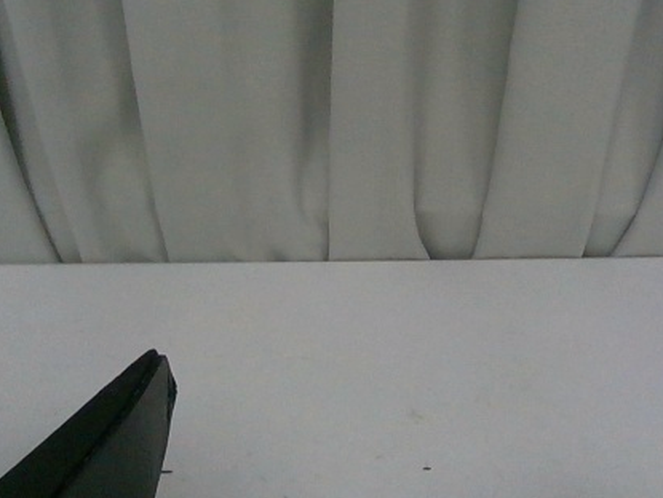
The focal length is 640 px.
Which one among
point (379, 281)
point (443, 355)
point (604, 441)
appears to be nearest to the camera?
point (604, 441)

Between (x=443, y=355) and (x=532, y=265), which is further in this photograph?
(x=532, y=265)

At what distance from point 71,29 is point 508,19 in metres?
0.306

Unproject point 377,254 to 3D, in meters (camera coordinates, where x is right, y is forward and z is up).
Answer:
(0.041, 0.568, -0.004)

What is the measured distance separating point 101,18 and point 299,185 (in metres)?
0.191

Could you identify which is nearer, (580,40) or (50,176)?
(580,40)

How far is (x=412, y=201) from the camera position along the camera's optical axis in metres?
0.520

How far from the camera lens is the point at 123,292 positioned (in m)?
0.546

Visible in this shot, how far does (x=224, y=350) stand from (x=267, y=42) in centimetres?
22.8

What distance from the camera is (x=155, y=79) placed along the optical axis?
446mm

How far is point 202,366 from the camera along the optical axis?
47.4 centimetres

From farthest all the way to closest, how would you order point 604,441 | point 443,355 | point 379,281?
point 379,281
point 443,355
point 604,441

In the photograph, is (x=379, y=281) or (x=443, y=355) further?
(x=379, y=281)

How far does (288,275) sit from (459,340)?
0.527 ft

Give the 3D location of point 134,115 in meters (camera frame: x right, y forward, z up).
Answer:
(-0.151, 0.488, 0.103)

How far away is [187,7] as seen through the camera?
41.2 cm

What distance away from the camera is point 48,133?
0.483 metres

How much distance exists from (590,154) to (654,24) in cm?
10.0

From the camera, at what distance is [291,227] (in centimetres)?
54.7

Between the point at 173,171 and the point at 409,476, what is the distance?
286 millimetres

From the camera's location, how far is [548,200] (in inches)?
20.05

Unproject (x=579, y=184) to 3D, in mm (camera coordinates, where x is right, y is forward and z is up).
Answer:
(195, 494, 51)

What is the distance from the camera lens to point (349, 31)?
41.3cm
